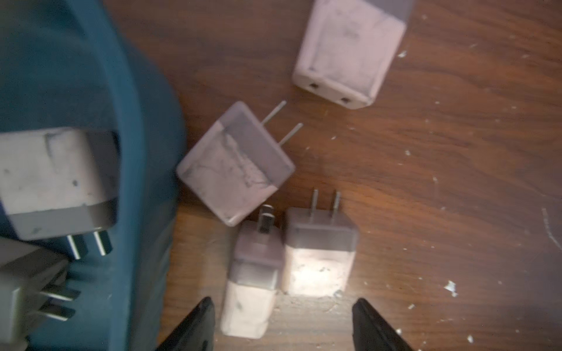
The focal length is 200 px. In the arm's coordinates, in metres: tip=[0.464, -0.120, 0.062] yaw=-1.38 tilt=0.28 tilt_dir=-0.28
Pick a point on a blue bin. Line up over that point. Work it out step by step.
Blue bin: at (77, 78)
Where the gripper would land: (281, 294)
Gap right in the picture ≈ -0.096 m
Gap up in the picture ≈ 0.097 m
Picture right, in the arm's axes = (cos(yaw), sin(yaw)) = (cos(-1.38), sin(-1.38)) = (0.190, -0.982)
Picture up, in the arm's axes = (-sin(yaw), cos(yaw)) = (0.982, 0.190)
Move = gap right * picture right + gap up * picture up = -0.096 * (0.190, -0.982) + 0.097 * (0.982, 0.190) = (0.077, 0.113) m
Target = tip + move = (0.464, -0.120) + (0.077, 0.113) = (0.541, -0.007) m
Length of the move = sqrt(0.077^2 + 0.113^2) = 0.137 m
Already lined up (within 0.02 m)? 0.137 >= 0.02, so no
